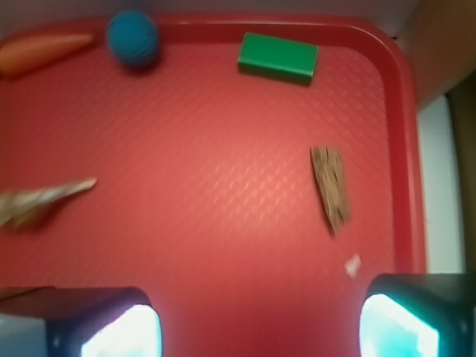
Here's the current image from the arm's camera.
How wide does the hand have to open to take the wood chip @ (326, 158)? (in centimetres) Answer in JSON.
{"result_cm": 1.9}
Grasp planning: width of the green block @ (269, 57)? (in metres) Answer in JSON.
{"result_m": 0.031}
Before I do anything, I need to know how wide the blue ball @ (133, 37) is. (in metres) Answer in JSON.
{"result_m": 0.043}
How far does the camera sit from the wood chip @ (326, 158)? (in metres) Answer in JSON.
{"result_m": 0.197}
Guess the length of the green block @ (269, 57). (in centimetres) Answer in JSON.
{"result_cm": 5.9}
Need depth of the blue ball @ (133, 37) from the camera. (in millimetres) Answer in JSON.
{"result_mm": 196}
